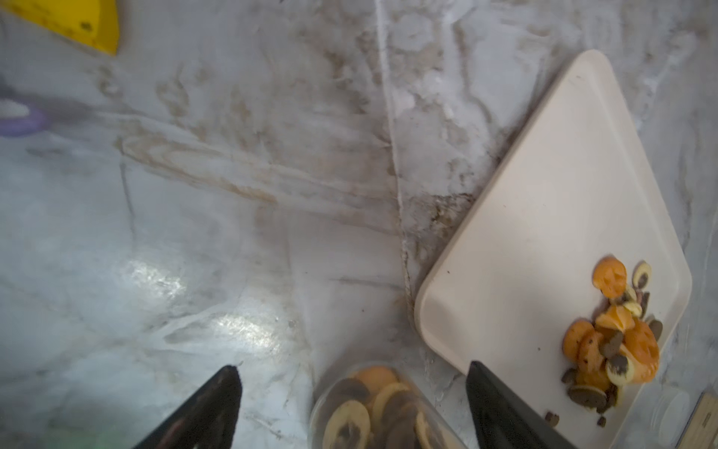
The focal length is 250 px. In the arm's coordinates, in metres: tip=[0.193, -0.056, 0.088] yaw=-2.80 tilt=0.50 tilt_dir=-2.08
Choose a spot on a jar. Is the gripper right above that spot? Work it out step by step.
Jar: at (372, 412)
Where the gripper would land: (310, 300)
Offset right in the picture: about 0.024 m
Offset up in the picture: about -0.049 m
Picture right, in the arm's axes = (cos(yaw), sin(yaw)) = (cos(-2.80), sin(-2.80)) = (-0.942, -0.335)
Picture up, in the arm's axes = (-sin(yaw), cos(yaw)) = (0.335, -0.942)
Move = offset right * picture right + offset up * picture up = 0.024 * (-0.942, -0.335) + (-0.049) * (0.335, -0.942) = (-0.039, 0.038) m
Goal = tip + move = (0.193, -0.056) + (-0.039, 0.038) = (0.154, -0.018) m
Distance to move = sqrt((-0.039)^2 + 0.038^2) = 0.054 m
Lined up (within 0.02 m)? 0.054 >= 0.02, so no
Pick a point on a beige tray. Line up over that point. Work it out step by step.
Beige tray: at (569, 204)
Where the gripper would land: (310, 300)
Offset right in the picture: about 0.247 m
Offset up in the picture: about 0.053 m
Picture right, in the arm's axes = (cos(yaw), sin(yaw)) = (cos(-2.80), sin(-2.80)) = (-0.942, -0.335)
Picture up, in the arm's axes = (-sin(yaw), cos(yaw)) = (0.335, -0.942)
Move = offset right * picture right + offset up * picture up = 0.247 * (-0.942, -0.335) + 0.053 * (0.335, -0.942) = (-0.215, -0.133) m
Goal = tip + move = (0.193, -0.056) + (-0.215, -0.133) = (-0.022, -0.189) m
Distance to move = sqrt((-0.215)^2 + (-0.133)^2) = 0.253 m
Lined up before moving (within 0.02 m)? 0.253 >= 0.02, so no
